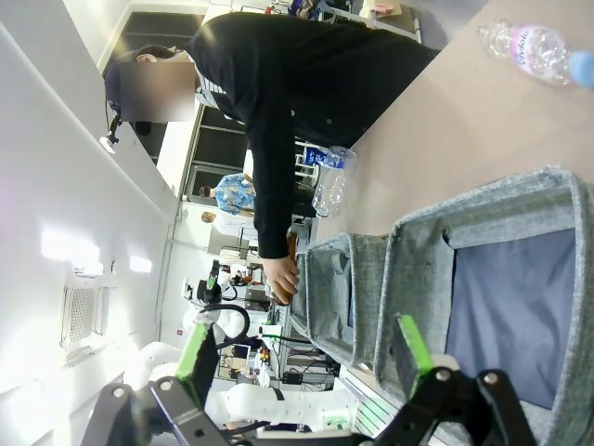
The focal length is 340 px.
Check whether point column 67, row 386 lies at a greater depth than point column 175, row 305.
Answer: nope
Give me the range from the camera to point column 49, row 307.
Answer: about 2.12 meters
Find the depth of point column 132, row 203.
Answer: about 3.78 meters
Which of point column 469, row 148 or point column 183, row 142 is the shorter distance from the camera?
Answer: point column 469, row 148
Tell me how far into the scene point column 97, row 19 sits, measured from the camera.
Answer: about 3.14 meters
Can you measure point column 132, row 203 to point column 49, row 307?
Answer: about 1.90 meters
